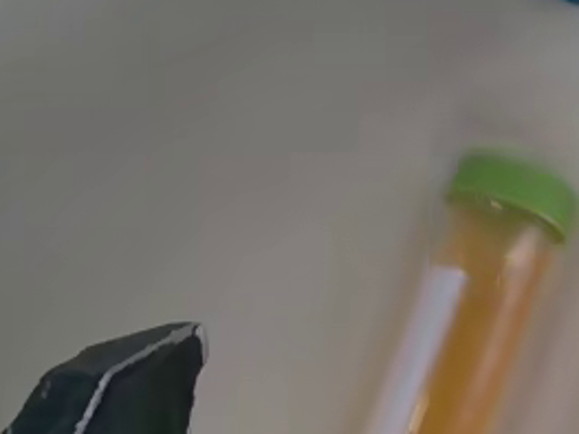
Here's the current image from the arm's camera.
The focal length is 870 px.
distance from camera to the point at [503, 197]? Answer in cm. Depth: 21.3 cm.
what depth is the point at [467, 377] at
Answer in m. That's 0.208 m.
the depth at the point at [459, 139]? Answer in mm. Approximately 247 mm.
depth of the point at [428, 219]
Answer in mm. The point at [428, 219] sits about 242 mm away.
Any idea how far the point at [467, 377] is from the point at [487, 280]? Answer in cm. Around 2.4 cm.
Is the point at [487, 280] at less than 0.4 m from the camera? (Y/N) Y
